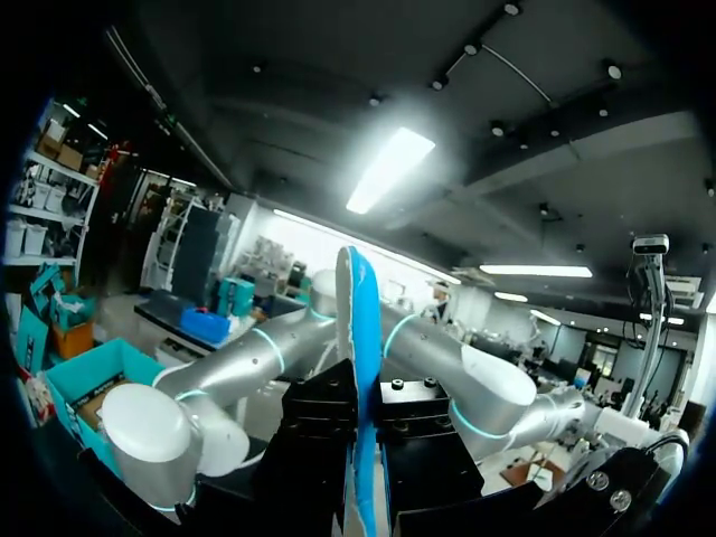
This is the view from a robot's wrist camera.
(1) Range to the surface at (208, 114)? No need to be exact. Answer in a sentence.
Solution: From the viewpoint of this photo, the surface at (208, 114) is 238cm away.
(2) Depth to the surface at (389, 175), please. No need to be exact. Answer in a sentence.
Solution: The surface at (389, 175) appears at a camera distance of 218cm.
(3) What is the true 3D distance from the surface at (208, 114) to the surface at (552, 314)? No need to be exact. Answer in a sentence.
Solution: As the crow flies, the surface at (208, 114) to the surface at (552, 314) is 1011cm.
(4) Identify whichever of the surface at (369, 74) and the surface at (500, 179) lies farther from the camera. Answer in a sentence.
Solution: Of the two, the surface at (369, 74) and the surface at (500, 179), the farther is the surface at (500, 179).
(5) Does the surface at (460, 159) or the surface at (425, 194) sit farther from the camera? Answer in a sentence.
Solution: In this photo, of the surface at (460, 159) and the surface at (425, 194), the more distant one is the surface at (425, 194).
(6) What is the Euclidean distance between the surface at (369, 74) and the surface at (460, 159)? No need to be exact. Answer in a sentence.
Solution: The direct distance between the surface at (369, 74) and the surface at (460, 159) works out to 159cm.
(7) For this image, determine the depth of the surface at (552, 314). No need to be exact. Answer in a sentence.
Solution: The z-distance from the camera to the surface at (552, 314) is 607cm.
